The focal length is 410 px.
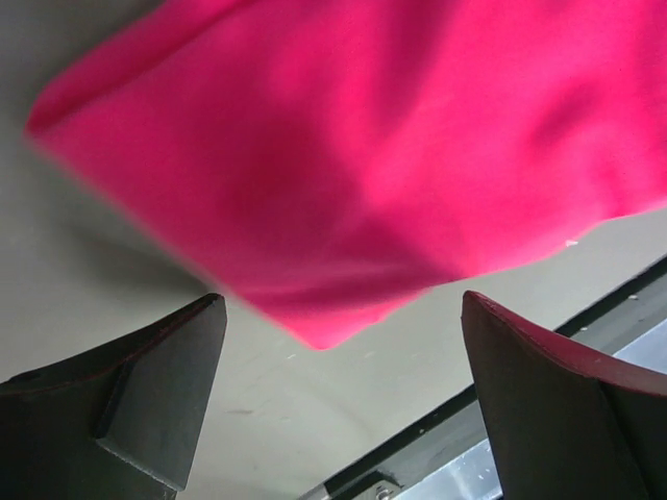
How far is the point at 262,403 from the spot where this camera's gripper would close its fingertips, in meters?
0.102

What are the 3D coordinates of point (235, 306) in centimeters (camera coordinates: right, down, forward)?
(-4.1, 2.2, 16.2)

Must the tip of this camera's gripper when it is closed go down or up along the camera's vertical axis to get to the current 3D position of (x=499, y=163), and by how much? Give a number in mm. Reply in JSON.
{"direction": "up", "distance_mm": 46}

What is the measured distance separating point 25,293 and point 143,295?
0.107 ft

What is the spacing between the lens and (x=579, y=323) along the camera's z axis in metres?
0.359

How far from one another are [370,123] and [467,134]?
1.23 inches

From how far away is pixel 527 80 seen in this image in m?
0.112

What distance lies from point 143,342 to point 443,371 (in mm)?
241

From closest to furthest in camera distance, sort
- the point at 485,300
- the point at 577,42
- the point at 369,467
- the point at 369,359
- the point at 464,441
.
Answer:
1. the point at 577,42
2. the point at 485,300
3. the point at 369,359
4. the point at 369,467
5. the point at 464,441

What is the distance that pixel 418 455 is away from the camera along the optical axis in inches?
15.34

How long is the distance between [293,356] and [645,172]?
0.163m

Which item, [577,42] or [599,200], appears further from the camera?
[599,200]

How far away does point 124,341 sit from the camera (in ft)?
0.322

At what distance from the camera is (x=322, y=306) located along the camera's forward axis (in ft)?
0.468

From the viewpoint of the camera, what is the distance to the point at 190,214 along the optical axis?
108 millimetres

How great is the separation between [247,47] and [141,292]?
0.090 m

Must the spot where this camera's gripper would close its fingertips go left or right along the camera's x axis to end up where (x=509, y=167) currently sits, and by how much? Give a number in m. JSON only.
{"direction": "right", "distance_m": 0.052}

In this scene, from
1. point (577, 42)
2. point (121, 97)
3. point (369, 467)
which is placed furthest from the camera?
point (369, 467)

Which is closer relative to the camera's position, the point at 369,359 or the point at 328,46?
the point at 328,46

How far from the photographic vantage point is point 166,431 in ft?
0.331

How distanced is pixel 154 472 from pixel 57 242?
0.225 feet

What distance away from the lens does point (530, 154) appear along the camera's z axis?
0.126 meters

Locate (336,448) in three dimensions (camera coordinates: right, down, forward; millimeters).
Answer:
(-2, 148, 303)

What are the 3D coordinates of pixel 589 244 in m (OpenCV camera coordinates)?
(0.162, -0.004, 0.261)

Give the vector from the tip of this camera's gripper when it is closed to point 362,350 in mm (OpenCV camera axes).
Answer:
(12, 36, 77)

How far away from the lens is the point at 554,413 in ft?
0.272
